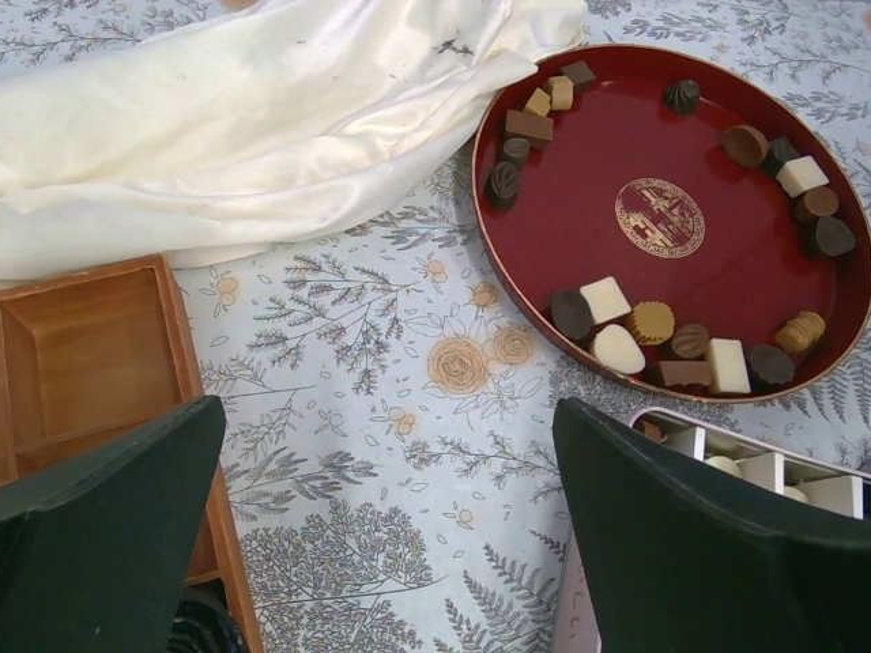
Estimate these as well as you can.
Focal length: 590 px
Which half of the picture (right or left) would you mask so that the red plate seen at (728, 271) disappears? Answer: right
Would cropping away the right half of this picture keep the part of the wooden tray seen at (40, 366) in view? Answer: yes
